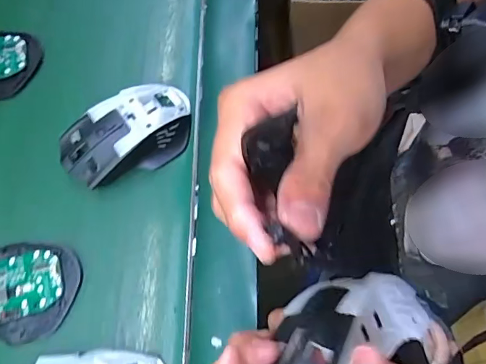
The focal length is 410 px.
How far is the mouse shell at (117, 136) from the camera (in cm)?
35.0
